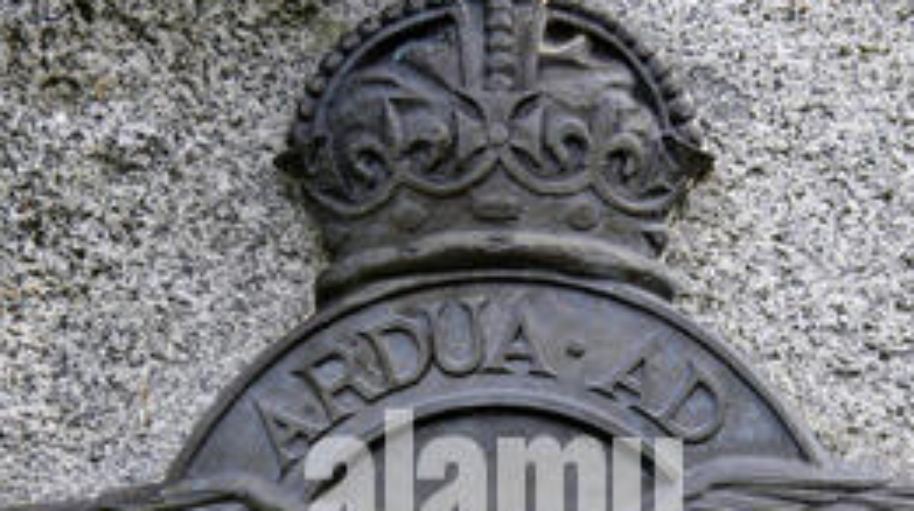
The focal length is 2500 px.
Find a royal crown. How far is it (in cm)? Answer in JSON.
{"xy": [495, 124], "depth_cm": 98.5}
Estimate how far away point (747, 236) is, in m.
1.011
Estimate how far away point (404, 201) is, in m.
0.988
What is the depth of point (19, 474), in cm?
100.0
